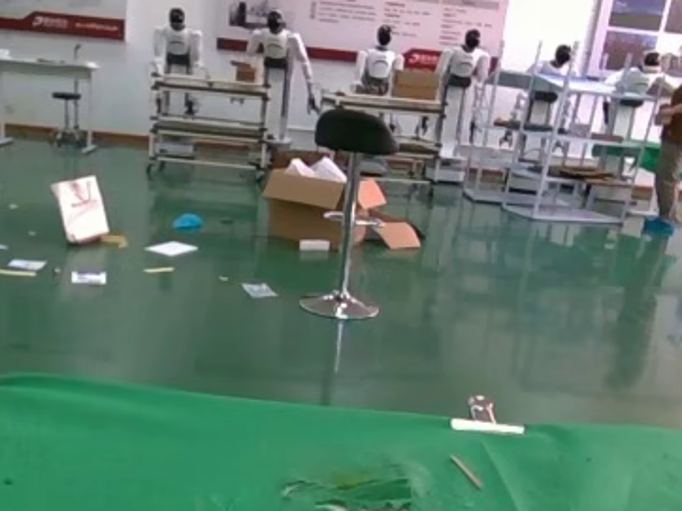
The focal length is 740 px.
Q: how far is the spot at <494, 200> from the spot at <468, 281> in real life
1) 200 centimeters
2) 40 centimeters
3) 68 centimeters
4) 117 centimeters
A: 1) 200 centimeters
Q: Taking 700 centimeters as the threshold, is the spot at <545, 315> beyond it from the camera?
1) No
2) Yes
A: 1) No
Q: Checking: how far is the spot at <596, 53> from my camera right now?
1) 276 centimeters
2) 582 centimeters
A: 2) 582 centimeters
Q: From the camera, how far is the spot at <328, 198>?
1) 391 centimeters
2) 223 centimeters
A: 1) 391 centimeters
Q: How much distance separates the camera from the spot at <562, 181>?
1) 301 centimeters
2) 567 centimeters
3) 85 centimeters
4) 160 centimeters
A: 2) 567 centimeters
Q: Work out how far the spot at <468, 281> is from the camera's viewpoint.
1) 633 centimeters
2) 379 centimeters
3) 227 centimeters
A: 2) 379 centimeters
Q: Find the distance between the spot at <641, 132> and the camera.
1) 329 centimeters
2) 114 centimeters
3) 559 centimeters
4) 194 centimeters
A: 3) 559 centimeters
